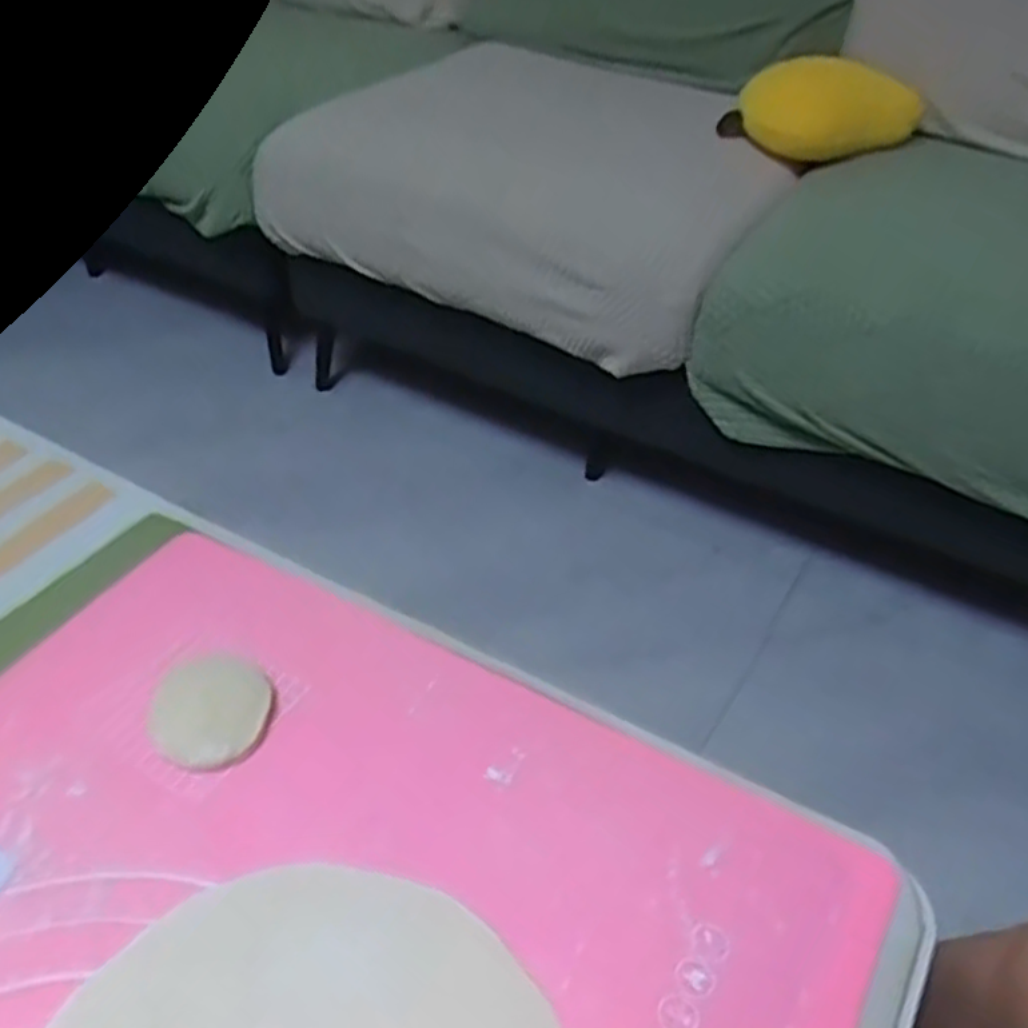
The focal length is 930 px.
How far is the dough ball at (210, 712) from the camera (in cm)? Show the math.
Opposite edges: (148, 711), (273, 711)
Physical size: about 7.2 cm
Apparent size = 273 - 148 = 125 px
Depth = focal length * physical size / apparent size = 930 * 7.2 / 125 = 53.6 cm
